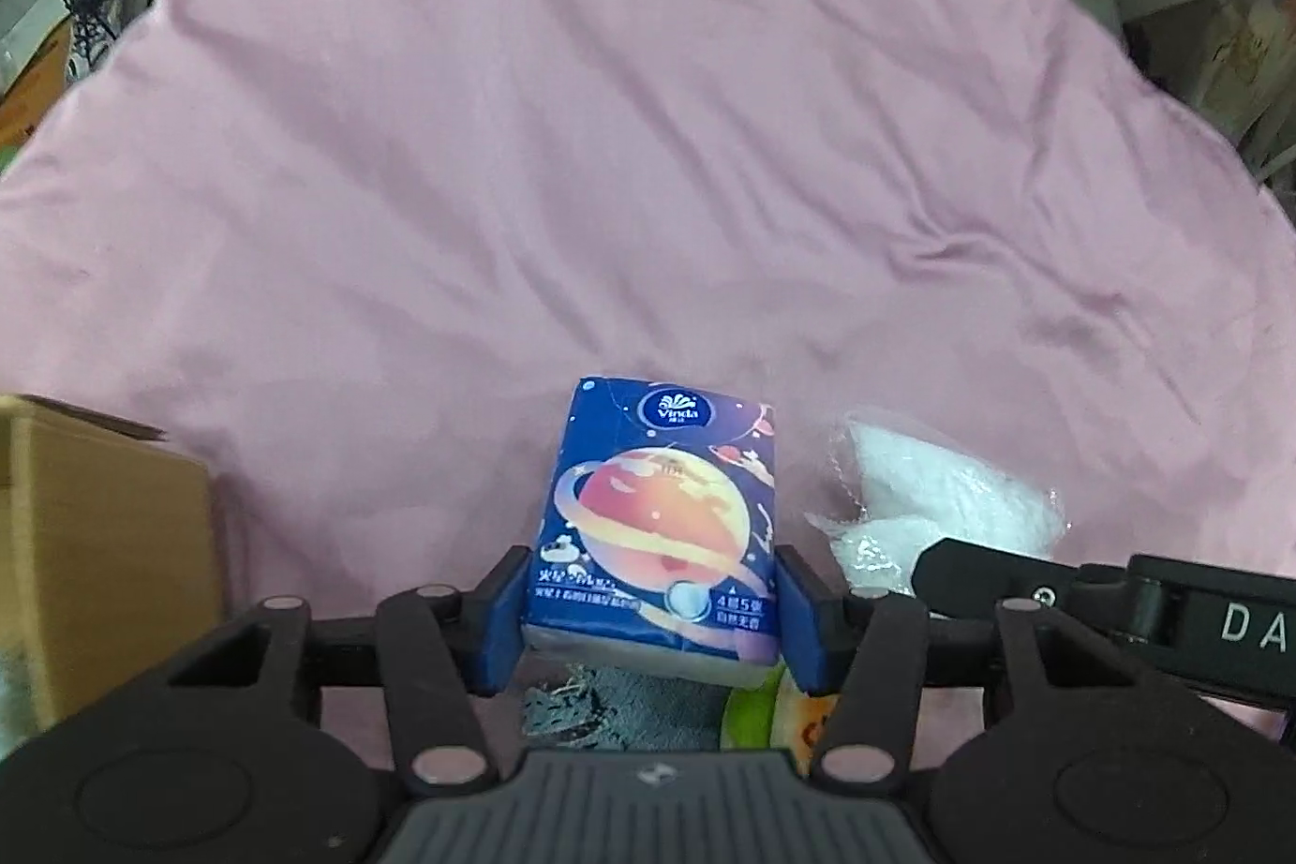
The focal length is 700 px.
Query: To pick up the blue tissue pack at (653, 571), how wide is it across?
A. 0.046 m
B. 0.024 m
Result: A
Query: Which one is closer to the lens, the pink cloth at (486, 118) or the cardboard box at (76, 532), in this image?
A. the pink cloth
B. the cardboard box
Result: B
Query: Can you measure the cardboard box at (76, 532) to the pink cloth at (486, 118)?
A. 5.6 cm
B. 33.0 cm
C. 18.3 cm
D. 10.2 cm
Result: C
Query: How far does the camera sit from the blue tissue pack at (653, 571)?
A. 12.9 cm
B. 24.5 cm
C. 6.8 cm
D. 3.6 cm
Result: A
